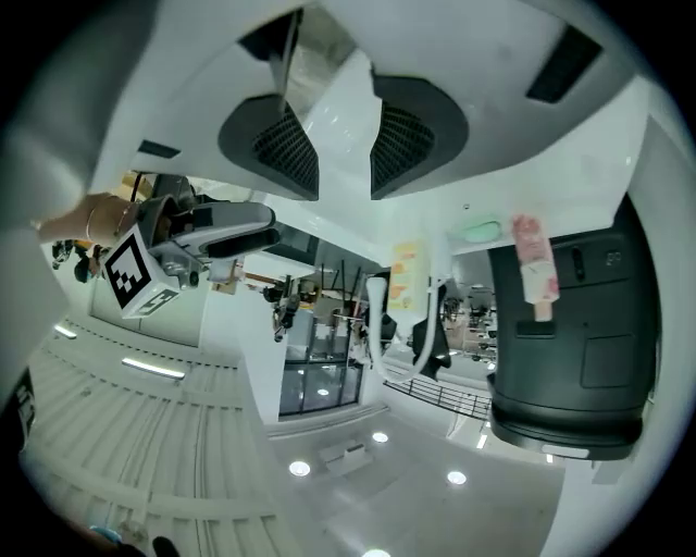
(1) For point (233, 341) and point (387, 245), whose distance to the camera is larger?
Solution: Point (233, 341).
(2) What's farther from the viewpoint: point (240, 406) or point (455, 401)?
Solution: Point (455, 401).
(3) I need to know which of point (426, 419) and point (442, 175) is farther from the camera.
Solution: Point (426, 419).
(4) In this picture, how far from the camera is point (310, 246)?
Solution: Approx. 3.3 feet.
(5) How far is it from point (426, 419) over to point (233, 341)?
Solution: Approx. 21.7 feet.
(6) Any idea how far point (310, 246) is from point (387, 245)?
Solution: Approx. 2.1 feet.
